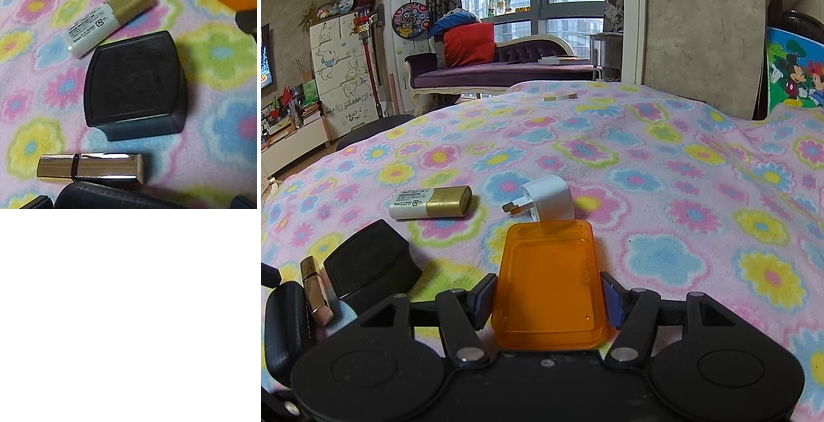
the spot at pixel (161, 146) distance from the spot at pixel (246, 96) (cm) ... 6.5
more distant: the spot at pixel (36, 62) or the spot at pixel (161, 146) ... spot at pixel (36, 62)
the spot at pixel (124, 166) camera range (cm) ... 15.6
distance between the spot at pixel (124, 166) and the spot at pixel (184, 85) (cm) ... 6.4
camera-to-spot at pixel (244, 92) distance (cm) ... 16.8
